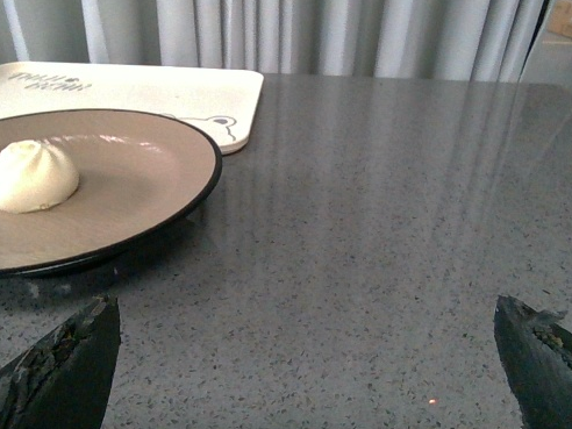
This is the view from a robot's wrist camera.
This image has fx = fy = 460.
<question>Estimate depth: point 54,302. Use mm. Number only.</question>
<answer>258</answer>
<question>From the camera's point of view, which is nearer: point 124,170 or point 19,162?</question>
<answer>point 19,162</answer>
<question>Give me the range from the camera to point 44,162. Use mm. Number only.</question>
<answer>289</answer>
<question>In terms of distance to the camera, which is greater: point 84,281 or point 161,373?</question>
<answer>point 84,281</answer>
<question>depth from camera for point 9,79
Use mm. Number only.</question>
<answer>632</answer>
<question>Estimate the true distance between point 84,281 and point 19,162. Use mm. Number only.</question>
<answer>89</answer>
